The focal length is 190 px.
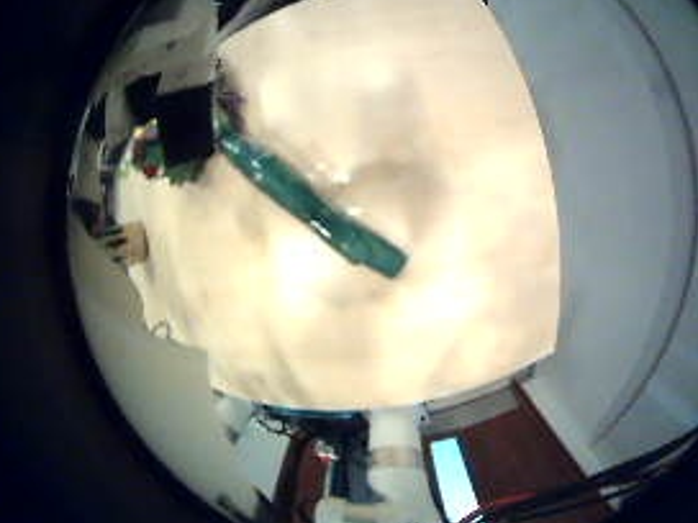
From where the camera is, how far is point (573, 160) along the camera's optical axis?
0.243m

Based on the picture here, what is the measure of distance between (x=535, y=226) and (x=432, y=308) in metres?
0.189

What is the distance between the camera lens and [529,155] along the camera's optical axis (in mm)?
152

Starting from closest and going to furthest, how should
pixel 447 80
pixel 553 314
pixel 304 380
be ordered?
1. pixel 447 80
2. pixel 553 314
3. pixel 304 380

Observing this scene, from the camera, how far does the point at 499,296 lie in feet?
0.722

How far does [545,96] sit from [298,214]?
69.8 centimetres

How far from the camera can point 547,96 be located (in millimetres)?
204

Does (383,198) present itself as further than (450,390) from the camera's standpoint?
No

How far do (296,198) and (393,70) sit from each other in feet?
0.700

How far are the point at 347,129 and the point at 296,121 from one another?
0.261 feet

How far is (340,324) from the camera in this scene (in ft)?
0.960

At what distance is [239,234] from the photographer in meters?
0.302

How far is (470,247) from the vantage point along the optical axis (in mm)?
213

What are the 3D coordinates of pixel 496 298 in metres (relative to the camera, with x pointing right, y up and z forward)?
(0.201, -0.064, 0.222)

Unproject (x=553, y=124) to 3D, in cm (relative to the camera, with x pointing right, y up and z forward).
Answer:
(53.8, 36.4, 23.2)

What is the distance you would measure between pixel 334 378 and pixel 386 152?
36.7cm

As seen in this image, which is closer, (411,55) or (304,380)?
(411,55)

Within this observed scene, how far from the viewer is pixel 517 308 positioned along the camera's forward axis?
0.218m

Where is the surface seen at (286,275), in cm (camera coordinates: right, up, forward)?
(-9.3, -2.2, 29.4)

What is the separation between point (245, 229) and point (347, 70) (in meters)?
0.277

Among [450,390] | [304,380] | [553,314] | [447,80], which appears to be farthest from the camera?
[304,380]

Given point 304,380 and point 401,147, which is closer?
point 401,147

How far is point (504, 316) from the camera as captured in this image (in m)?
0.226
